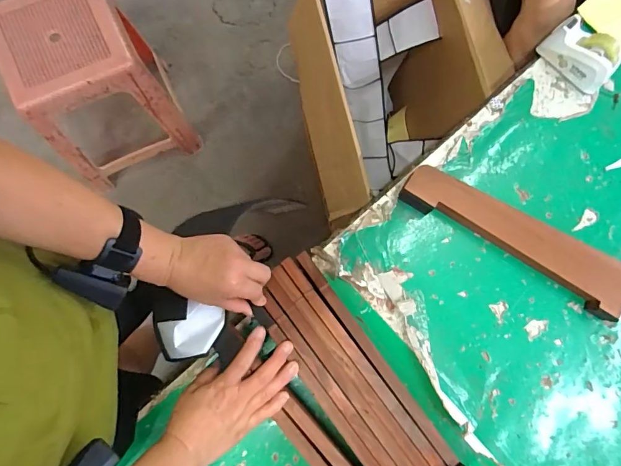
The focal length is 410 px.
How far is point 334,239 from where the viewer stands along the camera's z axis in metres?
0.604

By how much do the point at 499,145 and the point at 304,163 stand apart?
72.7 cm

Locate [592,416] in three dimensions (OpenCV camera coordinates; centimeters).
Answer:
(39.1, 25.4, 56.2)

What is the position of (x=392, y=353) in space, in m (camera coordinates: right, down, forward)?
(0.117, 0.171, 0.582)

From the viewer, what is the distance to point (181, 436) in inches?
17.80

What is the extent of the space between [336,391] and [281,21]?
128.8 cm

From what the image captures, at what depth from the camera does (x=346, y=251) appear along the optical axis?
1.966ft

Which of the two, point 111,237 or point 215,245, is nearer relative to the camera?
point 111,237

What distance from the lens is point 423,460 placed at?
19.24 inches

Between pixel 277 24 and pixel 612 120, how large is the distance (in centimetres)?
109.9

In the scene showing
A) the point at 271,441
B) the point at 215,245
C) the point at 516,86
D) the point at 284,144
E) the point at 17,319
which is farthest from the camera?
the point at 284,144

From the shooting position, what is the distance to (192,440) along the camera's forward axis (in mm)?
453

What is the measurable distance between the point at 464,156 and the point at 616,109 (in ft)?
0.896

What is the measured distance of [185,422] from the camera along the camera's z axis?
461mm

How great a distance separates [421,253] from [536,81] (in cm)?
35.1

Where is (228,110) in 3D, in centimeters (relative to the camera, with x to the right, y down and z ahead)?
(-26.2, -39.2, 132.1)

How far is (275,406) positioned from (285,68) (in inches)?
46.60

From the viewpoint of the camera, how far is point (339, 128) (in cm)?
76.3

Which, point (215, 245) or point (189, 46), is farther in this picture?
point (189, 46)

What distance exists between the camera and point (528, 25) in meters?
0.799

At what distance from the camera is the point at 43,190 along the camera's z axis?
34.8 cm

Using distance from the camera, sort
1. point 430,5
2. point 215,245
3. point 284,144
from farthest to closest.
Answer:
1. point 284,144
2. point 430,5
3. point 215,245

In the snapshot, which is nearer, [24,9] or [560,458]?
[560,458]
